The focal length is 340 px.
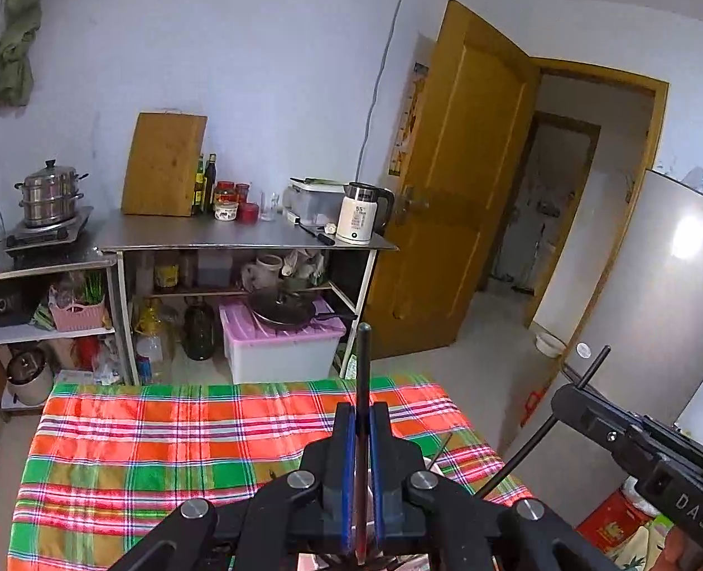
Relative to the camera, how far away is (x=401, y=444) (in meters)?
0.094

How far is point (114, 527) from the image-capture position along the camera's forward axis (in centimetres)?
25.2

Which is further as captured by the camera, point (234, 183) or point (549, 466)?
point (234, 183)

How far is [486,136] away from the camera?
1.589 m

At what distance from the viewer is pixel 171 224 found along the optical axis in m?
1.207

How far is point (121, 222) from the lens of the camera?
1129 mm

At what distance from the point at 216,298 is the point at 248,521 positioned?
63.79 inches

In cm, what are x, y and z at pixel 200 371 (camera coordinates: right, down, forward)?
(-74.6, 40.5, 153.3)

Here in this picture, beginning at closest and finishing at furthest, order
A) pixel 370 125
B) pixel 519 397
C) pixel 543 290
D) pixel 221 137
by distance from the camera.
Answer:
pixel 221 137
pixel 370 125
pixel 519 397
pixel 543 290

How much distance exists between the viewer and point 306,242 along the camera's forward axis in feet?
4.300

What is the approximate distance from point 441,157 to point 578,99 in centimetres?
209.9

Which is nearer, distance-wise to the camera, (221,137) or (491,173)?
(221,137)

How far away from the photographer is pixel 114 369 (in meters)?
1.140

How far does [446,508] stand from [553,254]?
3.205 metres

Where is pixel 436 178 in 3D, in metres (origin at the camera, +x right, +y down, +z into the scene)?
(0.401, -0.524, 1.570)

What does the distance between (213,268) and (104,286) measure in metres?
0.547

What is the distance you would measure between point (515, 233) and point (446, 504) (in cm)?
394.4

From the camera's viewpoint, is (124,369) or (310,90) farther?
(310,90)

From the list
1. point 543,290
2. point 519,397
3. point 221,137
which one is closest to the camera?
point 221,137

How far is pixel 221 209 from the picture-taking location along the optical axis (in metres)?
1.347

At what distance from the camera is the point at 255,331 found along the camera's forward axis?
1390 millimetres

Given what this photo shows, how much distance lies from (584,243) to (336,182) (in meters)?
2.225

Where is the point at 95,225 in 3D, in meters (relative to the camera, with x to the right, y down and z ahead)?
(-1.015, -0.268, 1.071)
